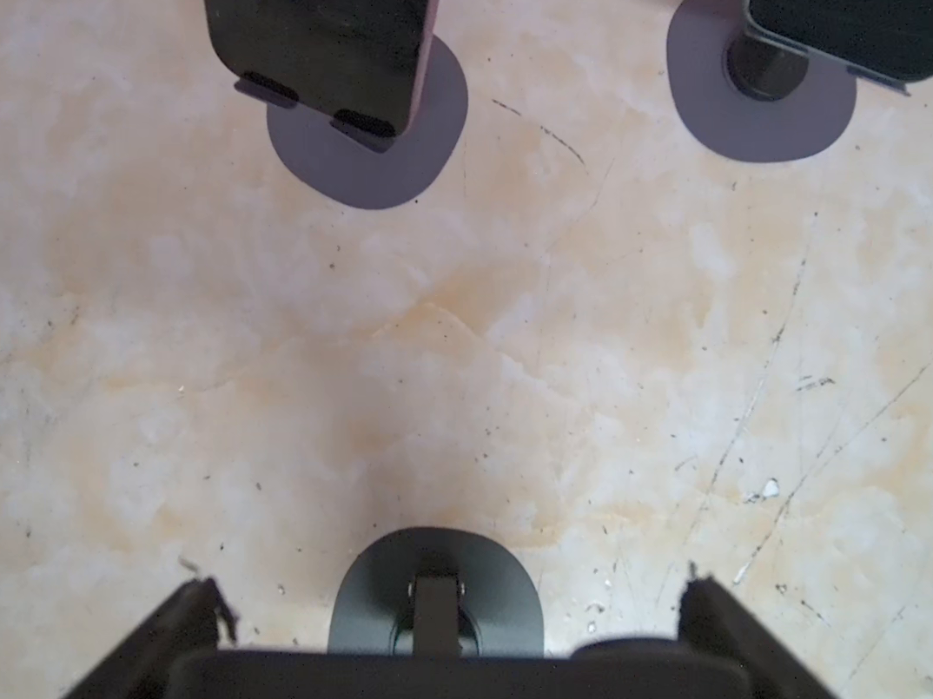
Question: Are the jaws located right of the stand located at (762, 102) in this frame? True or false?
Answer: false

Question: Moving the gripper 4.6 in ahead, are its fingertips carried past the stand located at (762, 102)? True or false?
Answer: false

